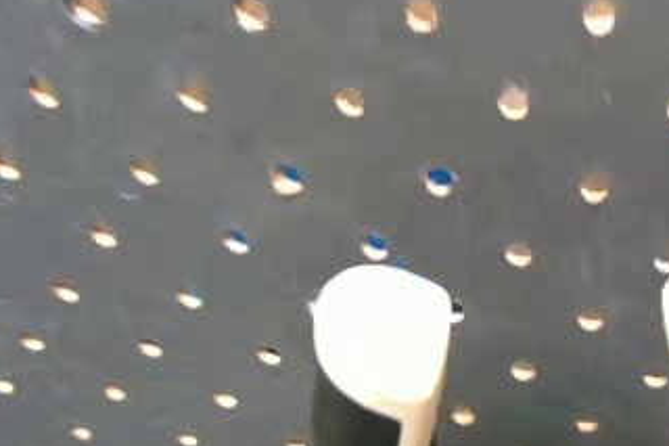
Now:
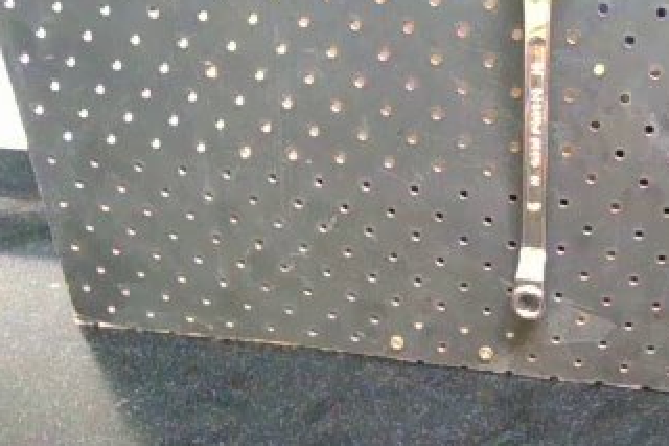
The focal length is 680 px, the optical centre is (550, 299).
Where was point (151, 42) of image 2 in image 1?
out of view
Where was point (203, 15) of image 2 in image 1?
out of view
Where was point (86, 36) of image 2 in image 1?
out of view
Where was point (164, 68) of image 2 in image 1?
out of view
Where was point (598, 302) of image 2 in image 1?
out of view
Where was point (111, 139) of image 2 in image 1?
out of view
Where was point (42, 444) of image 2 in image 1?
out of view
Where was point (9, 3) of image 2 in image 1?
out of view
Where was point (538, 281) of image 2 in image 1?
out of view
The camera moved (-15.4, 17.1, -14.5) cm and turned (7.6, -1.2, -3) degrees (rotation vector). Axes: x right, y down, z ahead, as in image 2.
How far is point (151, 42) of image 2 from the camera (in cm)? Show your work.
Same point in image 1: out of view, so can't triangulate
Depth ≈ 33.7 cm
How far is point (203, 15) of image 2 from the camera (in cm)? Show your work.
Same point in image 1: out of view, so can't triangulate
Depth ≈ 32.8 cm
